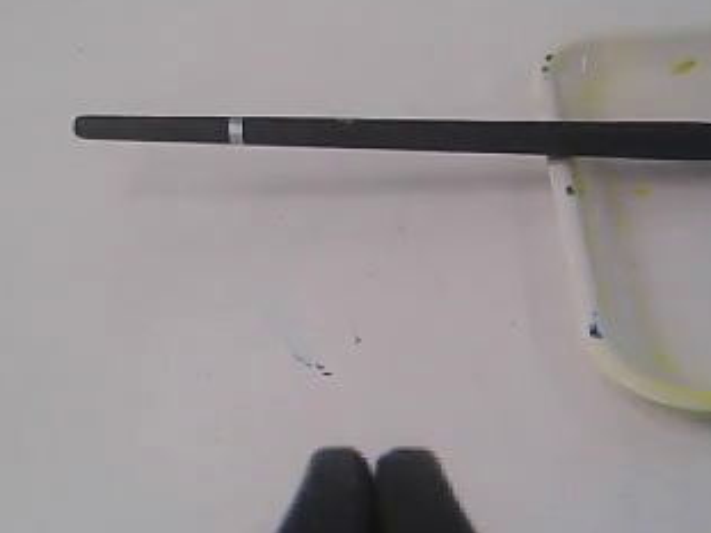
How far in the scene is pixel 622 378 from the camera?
1.027ft

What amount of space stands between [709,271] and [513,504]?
0.109 meters

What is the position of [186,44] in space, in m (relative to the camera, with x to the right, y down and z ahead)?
(-0.073, -0.095, 0.481)

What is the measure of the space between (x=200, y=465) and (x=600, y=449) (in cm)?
10.8

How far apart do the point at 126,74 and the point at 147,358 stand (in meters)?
0.169

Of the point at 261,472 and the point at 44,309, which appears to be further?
the point at 44,309

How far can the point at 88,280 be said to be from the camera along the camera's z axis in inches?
14.53

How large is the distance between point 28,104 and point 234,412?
19.6 centimetres

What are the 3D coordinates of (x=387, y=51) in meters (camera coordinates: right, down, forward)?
(0.013, -0.089, 0.463)

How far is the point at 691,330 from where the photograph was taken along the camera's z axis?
0.331 metres

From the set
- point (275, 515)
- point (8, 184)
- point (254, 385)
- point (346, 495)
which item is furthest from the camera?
point (8, 184)

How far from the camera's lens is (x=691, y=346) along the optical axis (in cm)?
32.6

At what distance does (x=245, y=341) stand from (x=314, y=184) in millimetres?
79

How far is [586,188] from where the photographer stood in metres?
0.384

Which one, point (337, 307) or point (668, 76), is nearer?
point (337, 307)

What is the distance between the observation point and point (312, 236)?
377 millimetres

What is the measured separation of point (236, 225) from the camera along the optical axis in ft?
1.260

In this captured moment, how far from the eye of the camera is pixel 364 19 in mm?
487

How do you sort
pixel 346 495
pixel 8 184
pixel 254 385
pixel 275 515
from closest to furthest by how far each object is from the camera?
1. pixel 346 495
2. pixel 275 515
3. pixel 254 385
4. pixel 8 184

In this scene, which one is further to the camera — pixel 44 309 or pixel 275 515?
pixel 44 309

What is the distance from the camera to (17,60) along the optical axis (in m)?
0.482

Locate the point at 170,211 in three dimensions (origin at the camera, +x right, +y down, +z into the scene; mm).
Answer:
(-65, -19, 394)

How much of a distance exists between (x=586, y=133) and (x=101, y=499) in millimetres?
199
